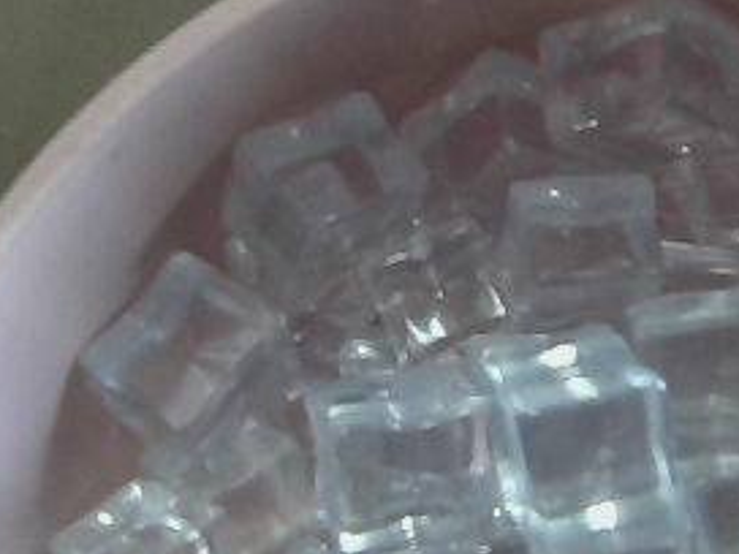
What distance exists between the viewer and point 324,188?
7.59 inches

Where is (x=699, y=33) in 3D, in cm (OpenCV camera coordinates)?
(4.9, -3.6, 18.2)

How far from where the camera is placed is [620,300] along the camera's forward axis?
0.193 metres

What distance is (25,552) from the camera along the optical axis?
192mm

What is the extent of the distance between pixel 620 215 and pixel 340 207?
0.143 feet

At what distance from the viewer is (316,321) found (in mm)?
199

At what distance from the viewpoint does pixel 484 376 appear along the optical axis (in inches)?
6.96

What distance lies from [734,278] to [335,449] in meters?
0.068

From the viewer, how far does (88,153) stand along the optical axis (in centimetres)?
14.5

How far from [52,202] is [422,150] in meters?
0.067

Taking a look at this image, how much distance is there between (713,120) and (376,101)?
5.2cm

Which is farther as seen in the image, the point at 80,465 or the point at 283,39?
the point at 80,465

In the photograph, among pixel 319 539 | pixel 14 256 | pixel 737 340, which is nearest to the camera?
pixel 14 256

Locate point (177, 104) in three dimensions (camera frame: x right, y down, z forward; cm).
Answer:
(-2.3, -2.1, 15.3)

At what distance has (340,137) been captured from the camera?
0.632 ft

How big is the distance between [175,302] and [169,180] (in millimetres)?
27

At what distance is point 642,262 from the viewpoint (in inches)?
7.63

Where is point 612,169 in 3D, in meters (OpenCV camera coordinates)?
(0.038, -0.017, 0.193)

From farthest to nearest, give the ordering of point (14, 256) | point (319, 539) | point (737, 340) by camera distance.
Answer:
point (319, 539) → point (737, 340) → point (14, 256)

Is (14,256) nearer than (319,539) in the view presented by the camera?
Yes

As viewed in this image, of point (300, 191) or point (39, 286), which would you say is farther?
point (300, 191)

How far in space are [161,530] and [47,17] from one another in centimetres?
10.2

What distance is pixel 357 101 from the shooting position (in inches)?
7.58
